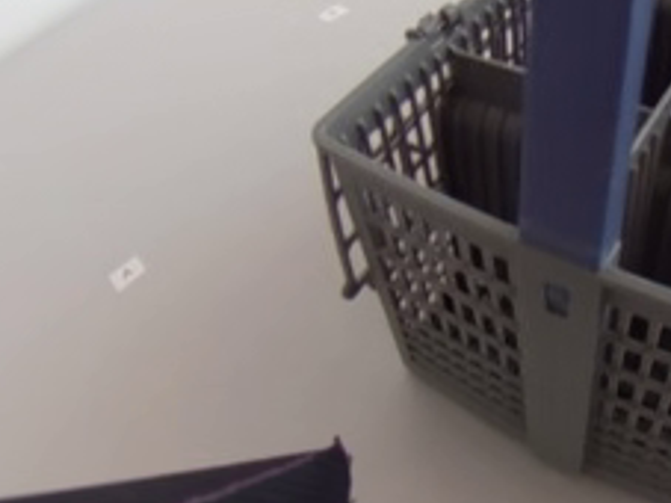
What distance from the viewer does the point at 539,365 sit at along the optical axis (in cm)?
16.9

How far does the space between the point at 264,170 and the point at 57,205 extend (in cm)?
14.0

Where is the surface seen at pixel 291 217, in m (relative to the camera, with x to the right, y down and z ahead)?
(-0.022, -0.016, 0.328)

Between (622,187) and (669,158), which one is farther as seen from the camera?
(669,158)

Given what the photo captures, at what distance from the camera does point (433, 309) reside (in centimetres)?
19.7

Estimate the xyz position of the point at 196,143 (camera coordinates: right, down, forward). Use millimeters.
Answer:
(-84, -63, 390)

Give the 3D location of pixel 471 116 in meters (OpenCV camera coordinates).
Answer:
(0.042, -0.043, 0.207)

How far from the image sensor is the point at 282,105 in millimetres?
392

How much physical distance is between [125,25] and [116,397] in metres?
0.366

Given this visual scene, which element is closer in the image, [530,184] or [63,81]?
[530,184]

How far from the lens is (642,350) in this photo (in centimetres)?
14.0

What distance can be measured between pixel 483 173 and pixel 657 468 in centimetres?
11.0

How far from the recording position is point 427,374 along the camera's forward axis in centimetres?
24.1

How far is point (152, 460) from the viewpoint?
0.855ft

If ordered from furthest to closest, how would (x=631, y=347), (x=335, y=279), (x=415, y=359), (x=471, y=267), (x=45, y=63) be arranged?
1. (x=45, y=63)
2. (x=335, y=279)
3. (x=415, y=359)
4. (x=471, y=267)
5. (x=631, y=347)

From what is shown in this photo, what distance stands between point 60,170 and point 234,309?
19.6 centimetres

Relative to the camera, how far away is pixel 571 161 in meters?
0.114

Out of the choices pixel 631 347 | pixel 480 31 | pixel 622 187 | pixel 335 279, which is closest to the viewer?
pixel 622 187

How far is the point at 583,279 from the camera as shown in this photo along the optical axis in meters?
0.132

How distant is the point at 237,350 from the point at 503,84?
15.8 cm

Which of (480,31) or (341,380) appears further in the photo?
(341,380)

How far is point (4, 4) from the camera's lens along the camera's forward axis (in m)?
0.557

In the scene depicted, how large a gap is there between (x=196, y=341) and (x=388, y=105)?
5.97 inches
